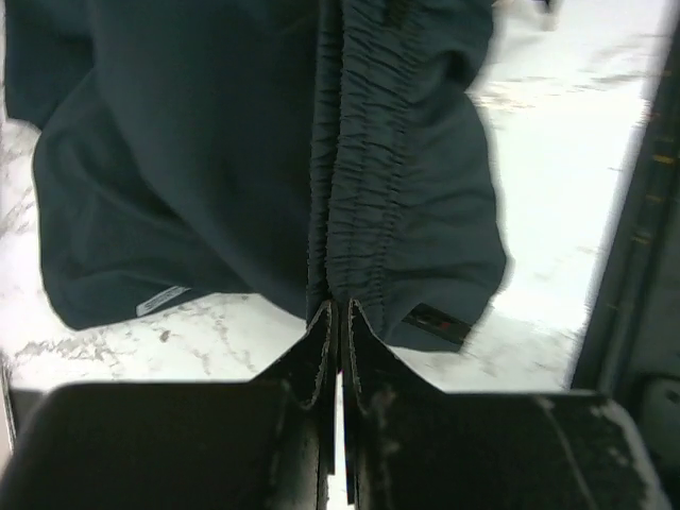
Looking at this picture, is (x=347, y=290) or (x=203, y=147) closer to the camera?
(x=347, y=290)

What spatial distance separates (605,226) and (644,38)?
0.107 m

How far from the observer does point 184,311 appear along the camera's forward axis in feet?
0.994

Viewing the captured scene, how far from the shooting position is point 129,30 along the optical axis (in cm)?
22.9

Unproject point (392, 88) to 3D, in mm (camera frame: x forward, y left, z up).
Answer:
(187, -21, 76)

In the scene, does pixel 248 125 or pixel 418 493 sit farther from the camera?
pixel 248 125

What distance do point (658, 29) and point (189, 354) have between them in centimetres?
36.1

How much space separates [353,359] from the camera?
91 mm

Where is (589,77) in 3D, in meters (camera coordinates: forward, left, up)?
(0.239, -0.141, 0.105)

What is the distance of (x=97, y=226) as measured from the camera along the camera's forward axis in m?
0.275

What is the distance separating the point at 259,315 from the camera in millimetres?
293

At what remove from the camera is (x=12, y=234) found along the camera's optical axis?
1.041 ft

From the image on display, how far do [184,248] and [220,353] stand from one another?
8.2 cm

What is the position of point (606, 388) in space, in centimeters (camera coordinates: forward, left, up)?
(26.3, -16.6, -8.4)

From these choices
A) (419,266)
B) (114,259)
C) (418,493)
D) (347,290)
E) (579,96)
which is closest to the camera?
(418,493)

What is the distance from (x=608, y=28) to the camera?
0.234m

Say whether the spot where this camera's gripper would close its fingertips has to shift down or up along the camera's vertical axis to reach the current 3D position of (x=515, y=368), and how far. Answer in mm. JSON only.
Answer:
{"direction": "down", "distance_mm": 54}

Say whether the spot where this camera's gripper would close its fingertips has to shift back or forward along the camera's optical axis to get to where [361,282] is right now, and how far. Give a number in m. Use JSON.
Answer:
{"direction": "forward", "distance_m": 0.029}

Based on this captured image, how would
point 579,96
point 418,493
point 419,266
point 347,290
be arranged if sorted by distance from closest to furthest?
point 418,493, point 347,290, point 419,266, point 579,96

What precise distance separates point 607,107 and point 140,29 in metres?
0.269

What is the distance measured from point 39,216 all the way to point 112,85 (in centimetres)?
11.6

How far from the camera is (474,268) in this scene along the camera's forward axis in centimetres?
23.2

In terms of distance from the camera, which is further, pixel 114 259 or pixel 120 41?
pixel 114 259

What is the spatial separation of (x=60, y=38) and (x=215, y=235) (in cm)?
16.8

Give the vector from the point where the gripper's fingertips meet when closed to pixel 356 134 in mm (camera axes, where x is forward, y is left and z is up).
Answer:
(25, -6, 70)

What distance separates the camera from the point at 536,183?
0.827 feet

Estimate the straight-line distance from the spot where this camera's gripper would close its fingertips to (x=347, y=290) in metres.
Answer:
0.024
